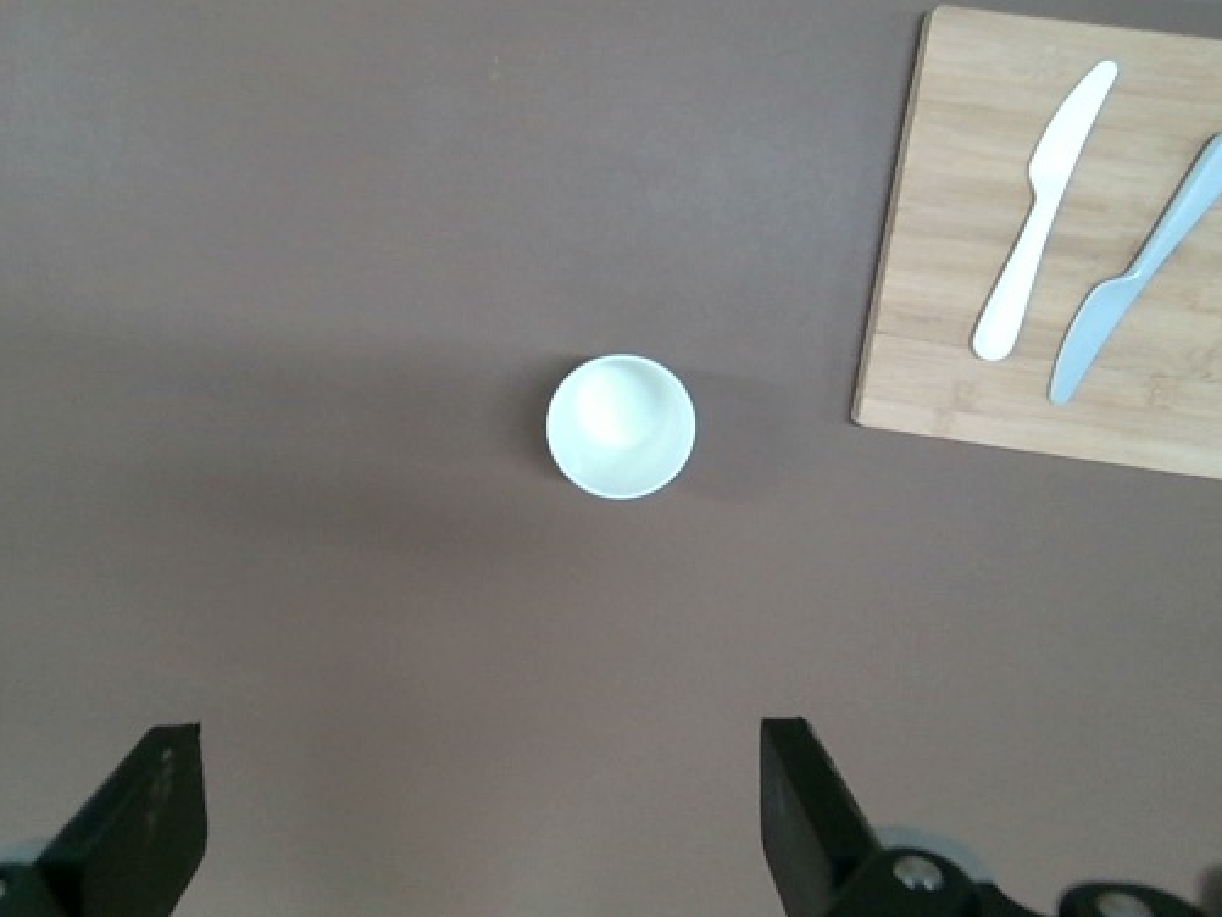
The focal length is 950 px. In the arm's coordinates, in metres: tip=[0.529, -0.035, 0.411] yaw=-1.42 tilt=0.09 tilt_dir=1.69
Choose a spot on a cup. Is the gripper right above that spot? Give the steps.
Cup: pixel (623, 418)
Spot straight below the gripper: (576, 420)
Gap right in the image ≈ 0.026 m
Gap up in the image ≈ 0.000 m
Image right, in the arm's axes = (cos(yaw), sin(yaw)) = (cos(-1.42), sin(-1.42)) = (0.150, -0.989)
Image up, in the arm's axes = (-sin(yaw), cos(yaw)) = (0.989, 0.150)
Move = gap right · image right + gap up · image up = 0.026 · (0.150, -0.989) + 0.000 · (0.989, 0.150) = (0.004, -0.026) m
Goal = tip + move = (0.529, -0.035) + (0.004, -0.026) = (0.533, -0.061) m
Distance to move = √(0.004² + (-0.026)²) = 0.026 m
Lined up (within 0.02 m)? 0.026 ≥ 0.02, so no
